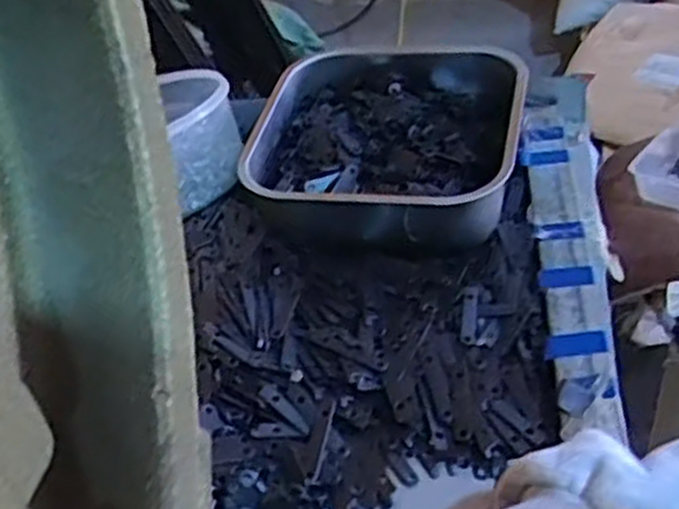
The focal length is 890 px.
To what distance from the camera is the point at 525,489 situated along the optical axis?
13.10 inches

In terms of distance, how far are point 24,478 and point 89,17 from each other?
81 millimetres

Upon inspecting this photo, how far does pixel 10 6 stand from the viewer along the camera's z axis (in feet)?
0.523

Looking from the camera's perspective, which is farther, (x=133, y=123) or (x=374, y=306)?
(x=374, y=306)

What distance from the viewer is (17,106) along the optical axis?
0.168m

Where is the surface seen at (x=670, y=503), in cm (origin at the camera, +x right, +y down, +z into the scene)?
(11.4, 8.6, 30.9)

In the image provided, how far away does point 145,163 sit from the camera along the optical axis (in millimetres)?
169

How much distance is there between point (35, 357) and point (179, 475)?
38 mm

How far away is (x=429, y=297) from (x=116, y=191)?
14.88 inches

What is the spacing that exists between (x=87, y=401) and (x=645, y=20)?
2.154 metres

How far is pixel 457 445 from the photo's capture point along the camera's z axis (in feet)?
1.495

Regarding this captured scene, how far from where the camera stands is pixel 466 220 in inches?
21.66

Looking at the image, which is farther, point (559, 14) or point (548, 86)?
point (559, 14)

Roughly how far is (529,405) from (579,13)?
7.018ft

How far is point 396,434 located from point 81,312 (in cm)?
31.2

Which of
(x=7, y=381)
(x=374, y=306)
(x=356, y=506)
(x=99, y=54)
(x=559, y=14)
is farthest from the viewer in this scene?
(x=559, y=14)

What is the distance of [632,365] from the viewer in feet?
4.801

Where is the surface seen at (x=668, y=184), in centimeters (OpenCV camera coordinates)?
(39.4, -8.4, 106.7)

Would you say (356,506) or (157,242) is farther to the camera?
(356,506)

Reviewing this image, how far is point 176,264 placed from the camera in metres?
0.178

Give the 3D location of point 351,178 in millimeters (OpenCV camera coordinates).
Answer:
(8, -51, 590)

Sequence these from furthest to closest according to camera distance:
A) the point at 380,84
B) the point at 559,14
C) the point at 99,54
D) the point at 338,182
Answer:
the point at 559,14 → the point at 380,84 → the point at 338,182 → the point at 99,54

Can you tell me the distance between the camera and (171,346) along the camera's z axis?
17.7cm
